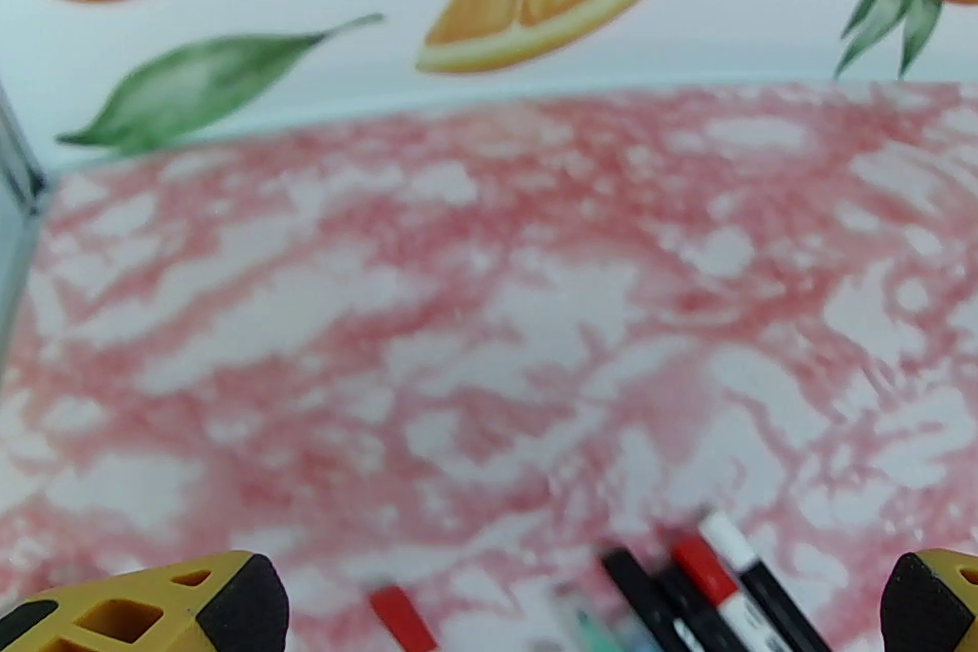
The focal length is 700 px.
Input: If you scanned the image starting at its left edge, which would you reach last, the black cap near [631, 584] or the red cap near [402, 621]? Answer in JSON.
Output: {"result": "the black cap"}
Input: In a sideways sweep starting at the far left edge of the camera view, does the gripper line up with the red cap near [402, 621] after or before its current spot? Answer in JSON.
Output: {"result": "before"}
